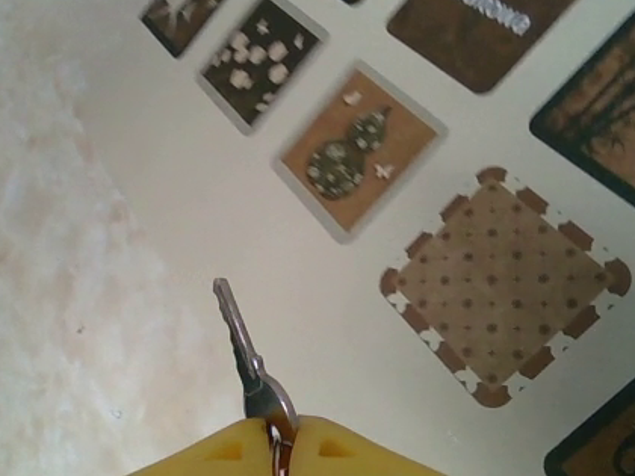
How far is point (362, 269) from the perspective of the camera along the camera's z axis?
5.79 inches

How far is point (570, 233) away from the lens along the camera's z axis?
4.90 inches

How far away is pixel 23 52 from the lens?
0.442 metres

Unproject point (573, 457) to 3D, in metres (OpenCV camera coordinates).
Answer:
(0.047, 0.041, 0.114)

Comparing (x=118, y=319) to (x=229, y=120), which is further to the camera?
(x=118, y=319)

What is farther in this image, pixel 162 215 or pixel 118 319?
pixel 118 319

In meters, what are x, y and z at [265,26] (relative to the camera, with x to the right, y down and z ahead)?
(-0.017, -0.067, 0.186)

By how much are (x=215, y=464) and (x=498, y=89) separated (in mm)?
106

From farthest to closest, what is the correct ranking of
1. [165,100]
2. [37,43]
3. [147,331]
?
[37,43], [147,331], [165,100]

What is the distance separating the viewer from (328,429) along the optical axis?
87mm

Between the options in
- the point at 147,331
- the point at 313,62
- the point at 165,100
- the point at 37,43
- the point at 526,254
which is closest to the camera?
the point at 526,254

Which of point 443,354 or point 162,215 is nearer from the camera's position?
point 443,354

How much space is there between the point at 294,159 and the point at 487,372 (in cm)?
7.6

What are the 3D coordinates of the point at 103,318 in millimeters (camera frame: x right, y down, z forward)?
(-117, 44, 317)

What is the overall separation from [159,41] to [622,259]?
0.555ft

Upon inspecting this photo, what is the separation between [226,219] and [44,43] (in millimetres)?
340

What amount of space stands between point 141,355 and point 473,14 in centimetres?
22.5

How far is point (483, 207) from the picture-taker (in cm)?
13.5

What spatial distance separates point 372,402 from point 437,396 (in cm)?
1.5

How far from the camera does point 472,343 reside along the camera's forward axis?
0.129 m

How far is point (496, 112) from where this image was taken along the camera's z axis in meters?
0.139

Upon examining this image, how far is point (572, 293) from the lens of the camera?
0.398 feet

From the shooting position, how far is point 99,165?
0.353 metres
